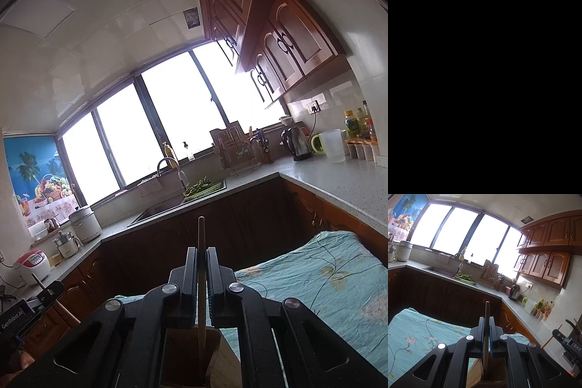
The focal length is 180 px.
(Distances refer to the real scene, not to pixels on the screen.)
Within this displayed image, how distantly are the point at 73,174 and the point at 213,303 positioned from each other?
2.319 m

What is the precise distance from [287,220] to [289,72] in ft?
2.837

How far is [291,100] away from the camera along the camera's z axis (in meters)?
1.291

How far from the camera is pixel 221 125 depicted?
1580mm

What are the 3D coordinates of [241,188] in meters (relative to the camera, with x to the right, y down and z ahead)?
(0.264, -0.034, 1.011)

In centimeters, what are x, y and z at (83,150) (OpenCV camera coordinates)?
(-126.8, -51.0, 179.5)

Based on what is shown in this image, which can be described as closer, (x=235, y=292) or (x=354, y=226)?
(x=235, y=292)

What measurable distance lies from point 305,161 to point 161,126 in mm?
1273

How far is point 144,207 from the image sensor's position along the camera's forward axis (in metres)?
1.678

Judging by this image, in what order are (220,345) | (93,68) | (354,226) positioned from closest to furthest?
(220,345)
(354,226)
(93,68)

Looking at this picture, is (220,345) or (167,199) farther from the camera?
(167,199)

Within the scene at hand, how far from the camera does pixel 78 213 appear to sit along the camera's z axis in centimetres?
130.2

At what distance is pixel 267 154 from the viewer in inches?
50.68

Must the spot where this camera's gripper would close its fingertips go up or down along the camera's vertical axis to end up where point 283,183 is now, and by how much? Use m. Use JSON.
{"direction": "up", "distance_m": 0.107}

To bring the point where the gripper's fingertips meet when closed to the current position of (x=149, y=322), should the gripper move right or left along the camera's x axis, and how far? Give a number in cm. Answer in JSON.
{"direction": "left", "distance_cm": 2.2}

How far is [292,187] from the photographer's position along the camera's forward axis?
81.7 centimetres

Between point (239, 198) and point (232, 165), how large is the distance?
405mm

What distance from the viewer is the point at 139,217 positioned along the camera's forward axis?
4.629ft

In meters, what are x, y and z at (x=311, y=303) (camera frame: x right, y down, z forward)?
(0.195, 0.180, 0.220)

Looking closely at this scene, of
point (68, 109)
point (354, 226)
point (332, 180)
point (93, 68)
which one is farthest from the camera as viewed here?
point (68, 109)

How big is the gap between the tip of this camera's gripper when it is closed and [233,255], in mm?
1057

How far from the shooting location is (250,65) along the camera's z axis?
1.162m

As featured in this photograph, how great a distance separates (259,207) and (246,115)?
3.165 ft

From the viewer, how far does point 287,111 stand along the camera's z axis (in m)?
1.450

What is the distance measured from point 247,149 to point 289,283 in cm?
114.9

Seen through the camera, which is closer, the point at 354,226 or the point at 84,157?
the point at 354,226

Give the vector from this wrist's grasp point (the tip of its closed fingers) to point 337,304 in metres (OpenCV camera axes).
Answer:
(0.223, 0.129, 0.057)
